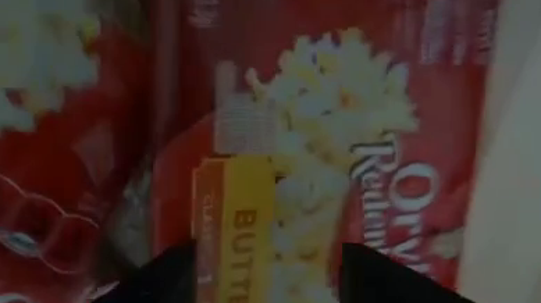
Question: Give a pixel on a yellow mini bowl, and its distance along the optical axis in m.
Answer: yellow mini bowl not found

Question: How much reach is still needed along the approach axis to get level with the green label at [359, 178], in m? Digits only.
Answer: no green label visible

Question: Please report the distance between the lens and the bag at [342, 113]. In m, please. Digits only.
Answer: 0.126

